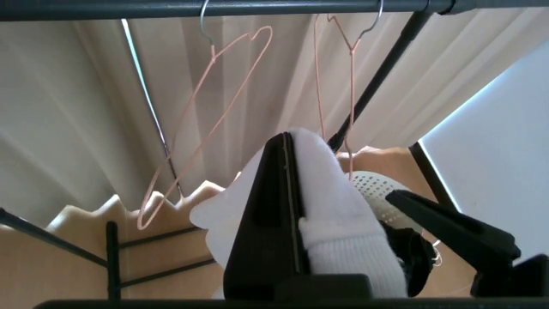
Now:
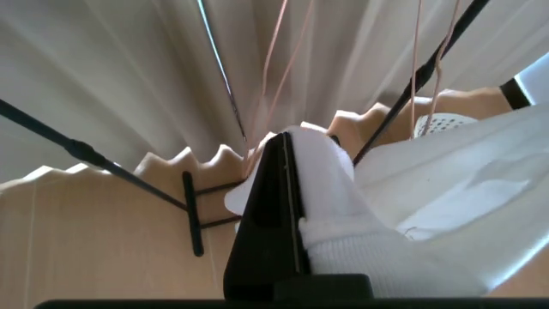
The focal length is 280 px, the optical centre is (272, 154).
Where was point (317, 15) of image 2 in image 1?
[249, 79]
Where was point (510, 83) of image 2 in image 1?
[416, 146]
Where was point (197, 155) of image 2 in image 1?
[126, 203]
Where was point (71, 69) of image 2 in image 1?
out of view
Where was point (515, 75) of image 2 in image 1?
[419, 139]
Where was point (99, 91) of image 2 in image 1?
[10, 134]
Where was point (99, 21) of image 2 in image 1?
[19, 66]
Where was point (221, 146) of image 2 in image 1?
[153, 193]
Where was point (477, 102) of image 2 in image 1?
[392, 159]
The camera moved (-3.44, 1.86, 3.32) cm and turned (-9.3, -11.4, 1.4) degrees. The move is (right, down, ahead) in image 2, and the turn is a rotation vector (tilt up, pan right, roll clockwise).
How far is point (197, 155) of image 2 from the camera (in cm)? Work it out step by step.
Same point in image 1: (126, 203)
Lens distortion: small
Corrected for the turn = (126, 203) rotated by (9.3, 11.4, -1.4) degrees = (193, 158)
Parallax in x = 193 - 197 = -4 px, too small to triangulate
Estimated depth ≈ 126.5 cm
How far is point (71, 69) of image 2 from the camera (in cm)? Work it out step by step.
Same point in image 1: out of view, so can't triangulate
Estimated depth ≈ 67.8 cm
